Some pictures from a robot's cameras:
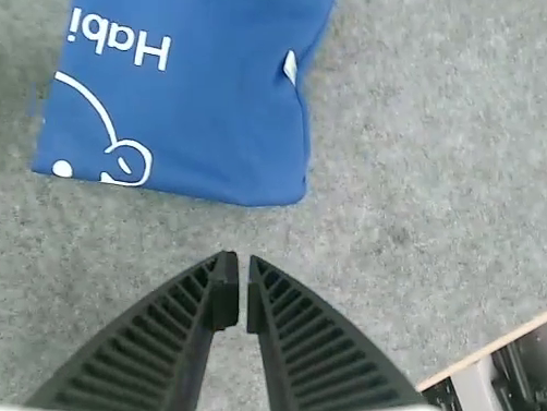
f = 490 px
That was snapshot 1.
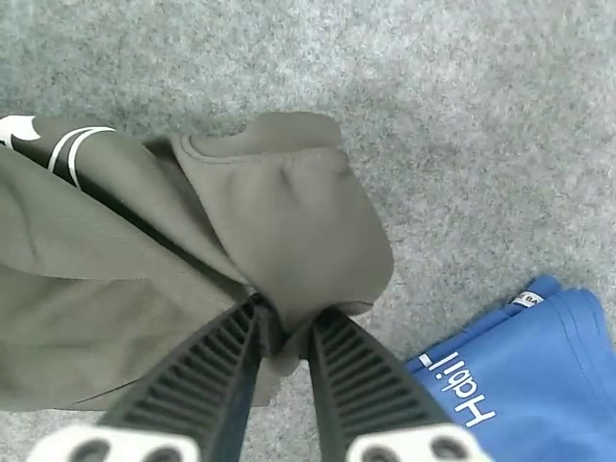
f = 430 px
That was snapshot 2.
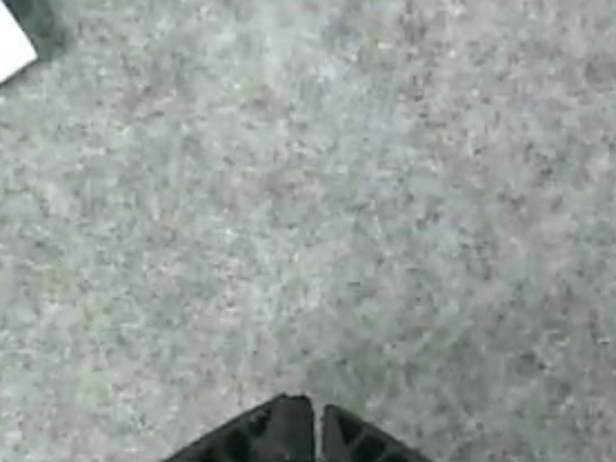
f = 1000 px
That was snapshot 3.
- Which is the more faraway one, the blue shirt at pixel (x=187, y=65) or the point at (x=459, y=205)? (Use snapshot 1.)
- The point at (x=459, y=205)
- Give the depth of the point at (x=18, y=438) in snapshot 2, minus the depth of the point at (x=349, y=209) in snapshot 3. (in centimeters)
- 10.7 centimeters
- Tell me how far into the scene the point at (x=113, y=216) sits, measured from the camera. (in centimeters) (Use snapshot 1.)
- 28.8 centimeters
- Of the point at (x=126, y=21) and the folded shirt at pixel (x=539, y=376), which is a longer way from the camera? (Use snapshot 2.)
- The folded shirt at pixel (x=539, y=376)
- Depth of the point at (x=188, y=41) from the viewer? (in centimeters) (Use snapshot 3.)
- 14.6 centimeters
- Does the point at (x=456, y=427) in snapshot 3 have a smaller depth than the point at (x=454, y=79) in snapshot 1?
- Yes
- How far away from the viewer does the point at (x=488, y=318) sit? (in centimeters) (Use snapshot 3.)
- 13.7 centimeters
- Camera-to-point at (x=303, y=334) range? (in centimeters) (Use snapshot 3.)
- 13.9 centimeters
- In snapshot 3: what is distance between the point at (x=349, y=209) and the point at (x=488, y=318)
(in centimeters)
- 2.5 centimeters
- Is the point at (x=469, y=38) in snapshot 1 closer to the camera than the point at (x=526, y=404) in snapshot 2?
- No
